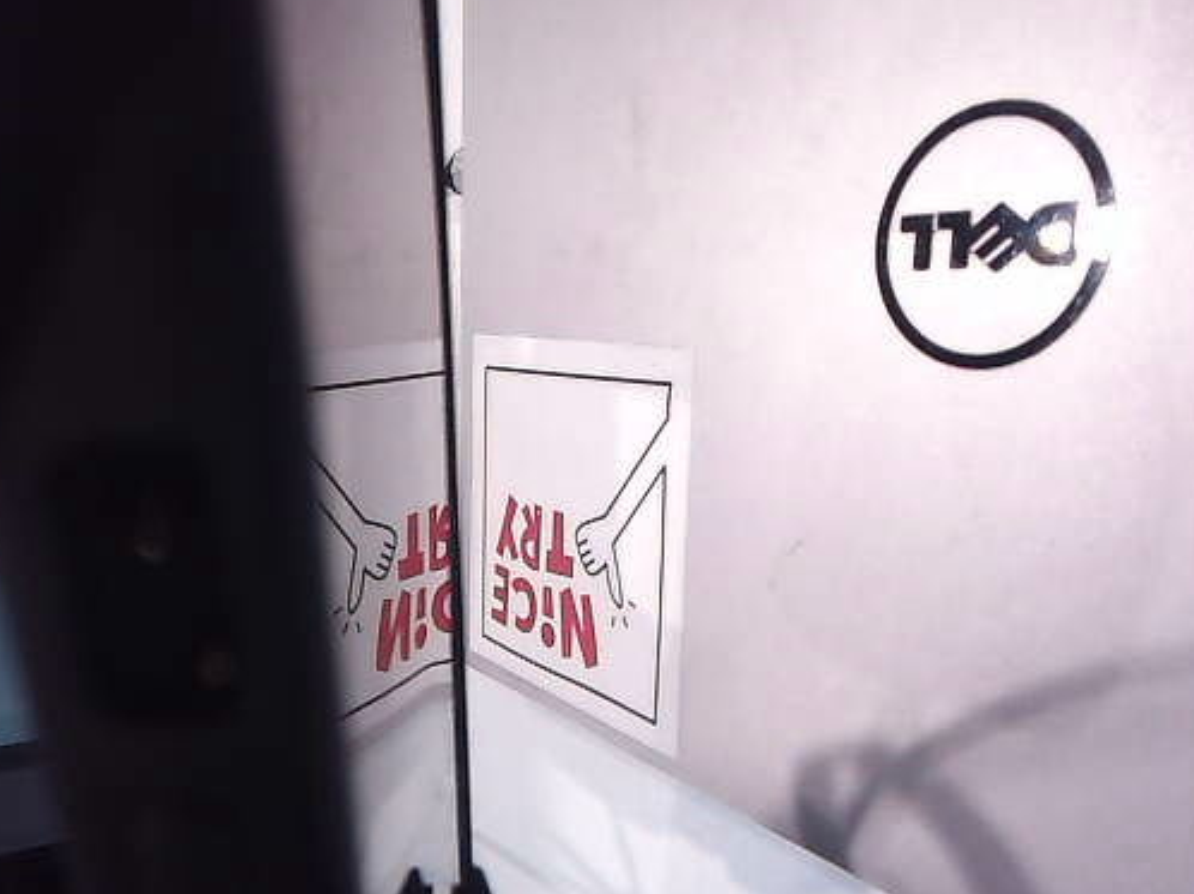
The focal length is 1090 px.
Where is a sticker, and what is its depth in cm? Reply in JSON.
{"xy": [581, 425], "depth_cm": 26.0}
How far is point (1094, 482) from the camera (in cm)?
15.6
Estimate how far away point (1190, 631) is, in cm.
14.6
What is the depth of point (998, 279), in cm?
16.6
